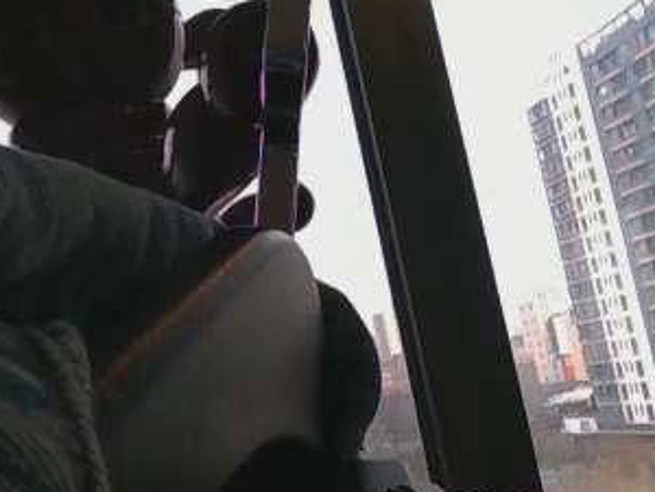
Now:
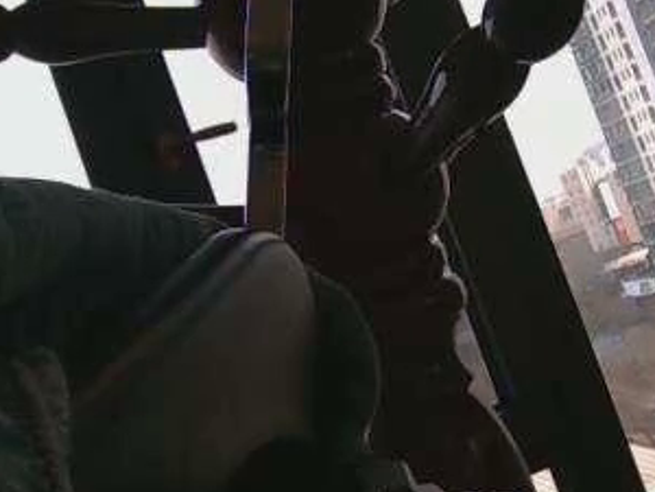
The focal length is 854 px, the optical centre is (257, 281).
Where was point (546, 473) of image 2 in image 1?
out of view
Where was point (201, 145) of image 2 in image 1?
hidden
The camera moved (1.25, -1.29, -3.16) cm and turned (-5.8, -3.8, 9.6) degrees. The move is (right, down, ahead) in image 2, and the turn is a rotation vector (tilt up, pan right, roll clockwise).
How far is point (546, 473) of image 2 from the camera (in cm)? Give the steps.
Same point in image 1: out of view, so can't triangulate
Depth by eye ≈ 140.5 cm
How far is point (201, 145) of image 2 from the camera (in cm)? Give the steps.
Same point in image 1: hidden, so can't triangulate
Depth by eye ≈ 144.2 cm
